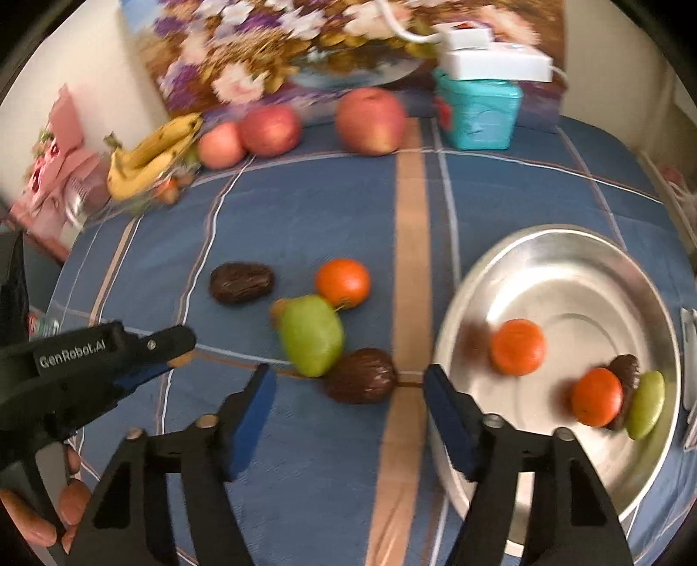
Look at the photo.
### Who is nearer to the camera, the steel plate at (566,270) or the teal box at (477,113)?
steel plate

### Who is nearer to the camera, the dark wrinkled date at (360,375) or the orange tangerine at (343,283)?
dark wrinkled date

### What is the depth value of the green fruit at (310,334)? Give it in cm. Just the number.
15.1

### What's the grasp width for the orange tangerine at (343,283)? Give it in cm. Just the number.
3.6

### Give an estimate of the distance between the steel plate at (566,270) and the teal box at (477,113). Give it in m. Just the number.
0.167

